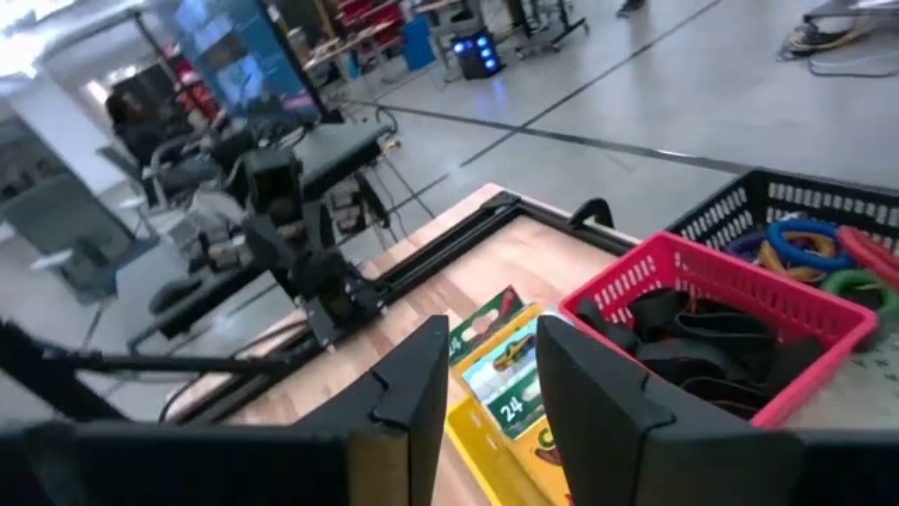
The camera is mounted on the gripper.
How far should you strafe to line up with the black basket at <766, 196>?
0.260 m to the right

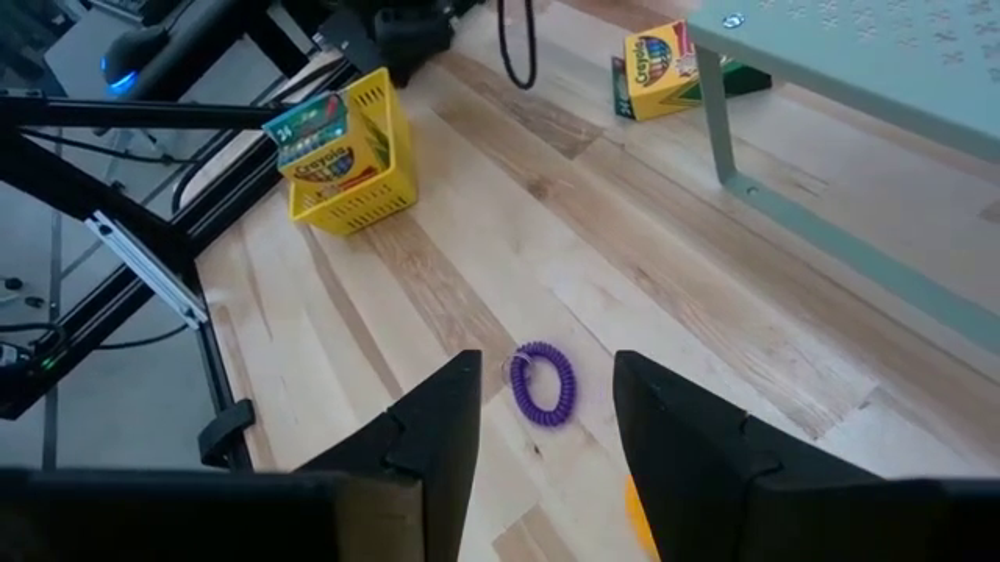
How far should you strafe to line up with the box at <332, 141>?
0.156 m to the left

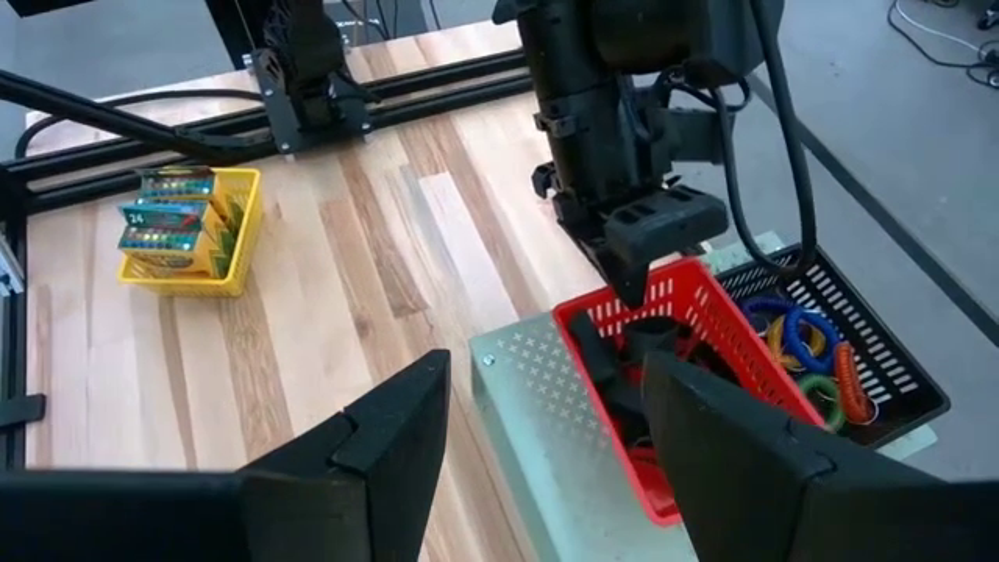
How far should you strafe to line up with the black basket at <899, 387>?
0.293 m to the right

